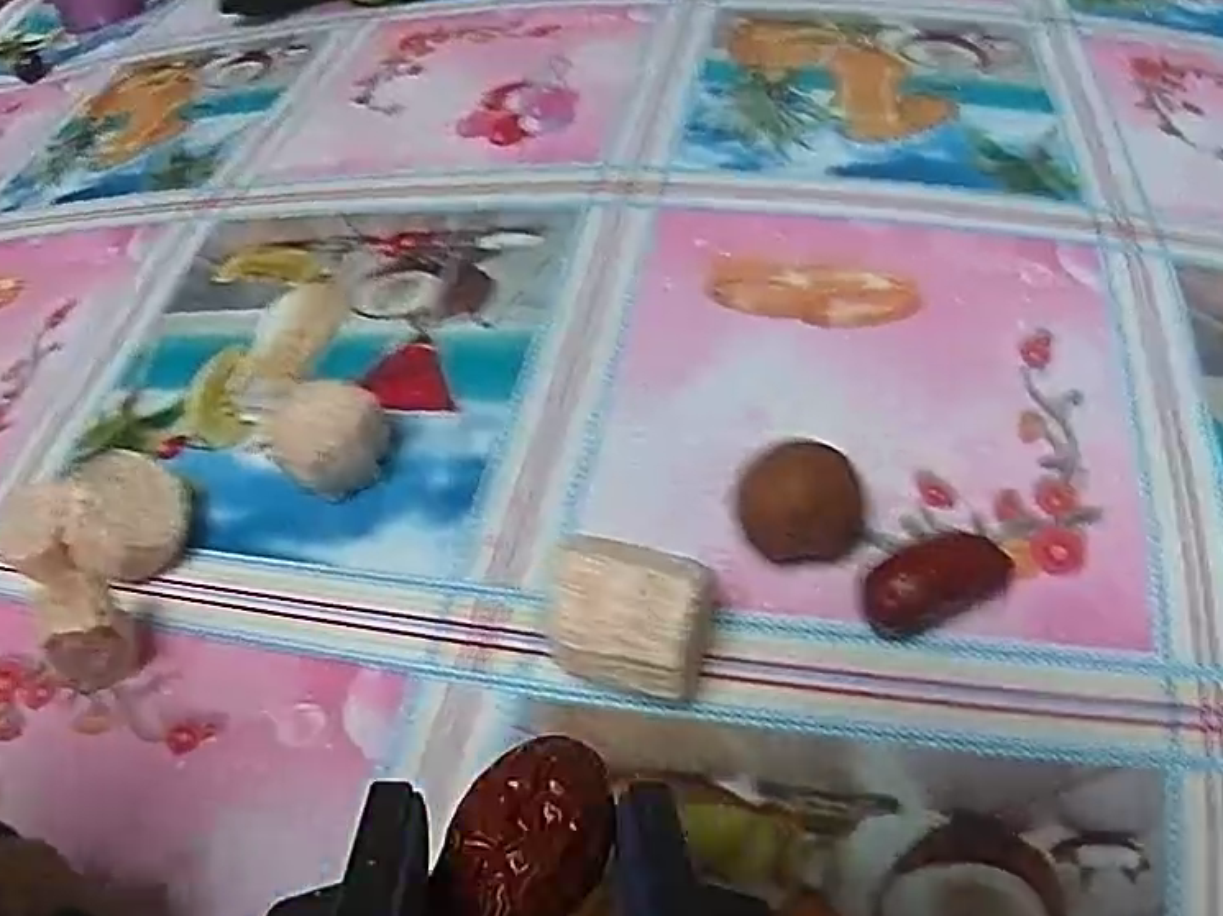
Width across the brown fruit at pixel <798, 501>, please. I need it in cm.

2.4 cm

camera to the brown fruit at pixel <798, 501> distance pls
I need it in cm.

18.2 cm

